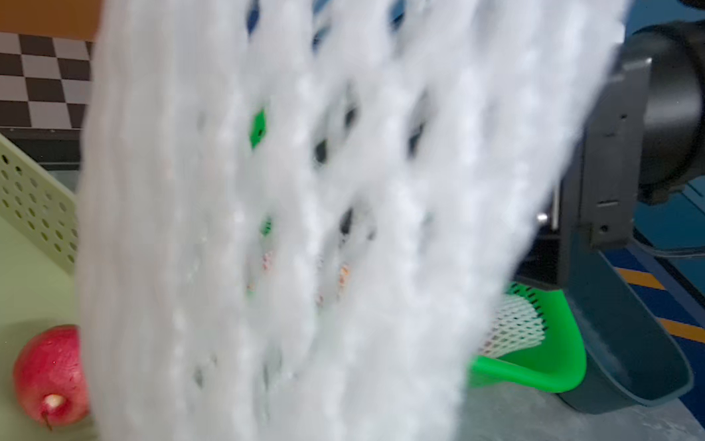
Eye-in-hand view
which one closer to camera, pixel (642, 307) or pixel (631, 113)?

pixel (631, 113)

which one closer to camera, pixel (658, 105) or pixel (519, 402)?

pixel (658, 105)

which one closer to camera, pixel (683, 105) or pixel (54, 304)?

pixel (683, 105)

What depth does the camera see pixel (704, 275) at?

0.730 m

